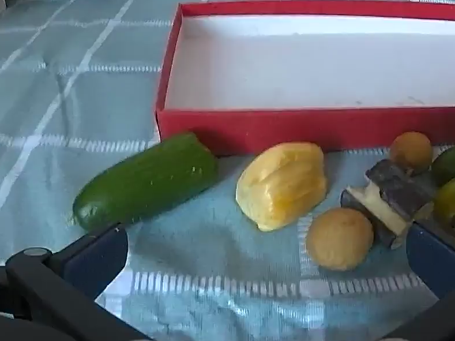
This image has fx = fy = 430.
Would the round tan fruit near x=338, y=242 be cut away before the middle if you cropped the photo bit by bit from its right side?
yes
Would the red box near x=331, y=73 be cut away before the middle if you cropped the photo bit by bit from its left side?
no
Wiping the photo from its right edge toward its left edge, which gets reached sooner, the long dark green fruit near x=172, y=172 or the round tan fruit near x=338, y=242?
the round tan fruit
